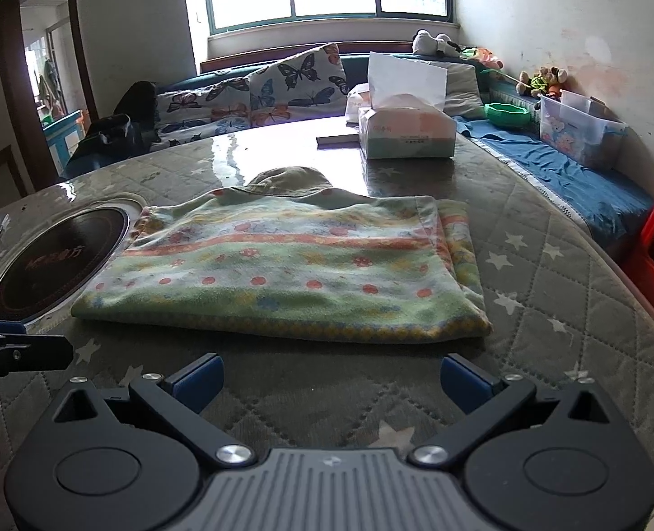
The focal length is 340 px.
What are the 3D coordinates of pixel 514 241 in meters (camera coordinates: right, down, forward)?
(0.167, -0.022, 0.266)

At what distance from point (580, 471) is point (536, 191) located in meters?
0.388

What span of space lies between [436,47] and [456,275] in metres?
2.226

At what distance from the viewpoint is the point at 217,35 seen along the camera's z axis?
2101 millimetres

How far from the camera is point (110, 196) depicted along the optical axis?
0.439 metres

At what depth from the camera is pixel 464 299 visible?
0.621 ft

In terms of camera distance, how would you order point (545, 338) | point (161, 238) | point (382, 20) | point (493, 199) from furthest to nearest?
point (382, 20) → point (493, 199) → point (161, 238) → point (545, 338)

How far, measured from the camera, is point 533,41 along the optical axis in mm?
1450

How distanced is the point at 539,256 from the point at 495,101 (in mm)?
2084

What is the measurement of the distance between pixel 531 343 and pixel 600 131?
4.917 ft

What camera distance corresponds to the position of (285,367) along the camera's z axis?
18.8 centimetres

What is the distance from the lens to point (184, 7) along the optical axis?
148.8 centimetres

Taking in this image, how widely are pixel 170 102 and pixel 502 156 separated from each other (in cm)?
179.6

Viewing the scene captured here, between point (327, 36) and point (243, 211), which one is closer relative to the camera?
point (243, 211)

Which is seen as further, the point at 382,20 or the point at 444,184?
the point at 382,20

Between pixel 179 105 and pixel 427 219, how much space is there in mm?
1929

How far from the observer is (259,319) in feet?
0.648

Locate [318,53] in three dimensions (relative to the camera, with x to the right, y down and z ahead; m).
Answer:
(-0.053, -1.237, 1.665)

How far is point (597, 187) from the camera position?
98.1 cm

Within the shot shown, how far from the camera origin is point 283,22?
2.152m

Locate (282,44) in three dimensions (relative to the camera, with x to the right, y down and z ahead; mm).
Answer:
(-355, -1742, 2211)

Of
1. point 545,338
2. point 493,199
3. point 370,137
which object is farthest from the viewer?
point 370,137

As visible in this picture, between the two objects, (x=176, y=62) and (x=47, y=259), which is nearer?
(x=47, y=259)
